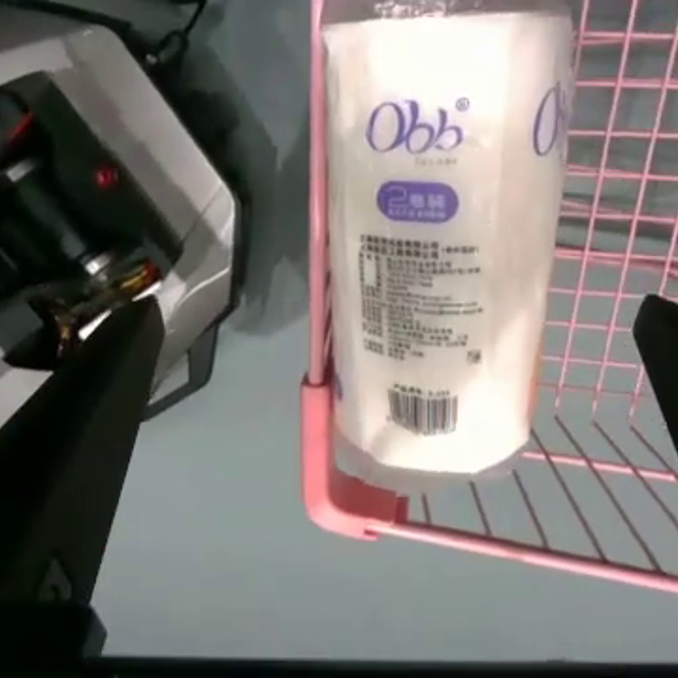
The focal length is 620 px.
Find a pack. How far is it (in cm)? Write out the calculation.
Position in the image: (445, 228)
Endpoints: (328, 242), (552, 242)
Size in the image = 552 - 328 = 224 px
True size: about 7.2 cm
Depth = focal length * true size / size in the image = 620 * 7.2 / 224 = 19.9 cm
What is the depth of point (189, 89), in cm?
82.0
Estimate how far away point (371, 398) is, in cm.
22.5
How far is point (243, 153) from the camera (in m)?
0.84
